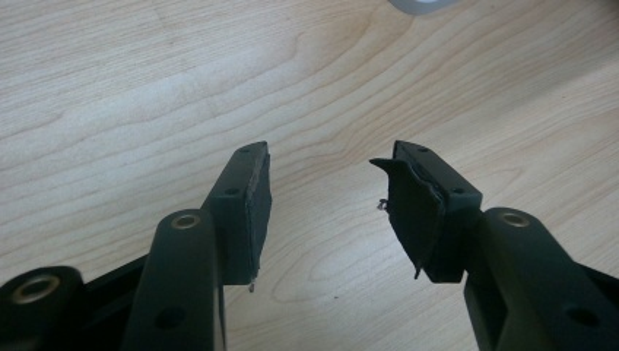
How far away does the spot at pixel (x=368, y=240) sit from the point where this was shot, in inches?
7.0in.
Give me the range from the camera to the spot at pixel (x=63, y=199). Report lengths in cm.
15.3cm.
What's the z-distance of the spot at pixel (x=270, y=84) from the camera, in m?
0.182m.
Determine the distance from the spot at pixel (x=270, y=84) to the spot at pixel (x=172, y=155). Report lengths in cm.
6.7cm.
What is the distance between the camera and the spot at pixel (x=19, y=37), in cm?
16.1cm.
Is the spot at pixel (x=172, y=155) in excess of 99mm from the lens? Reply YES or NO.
YES.
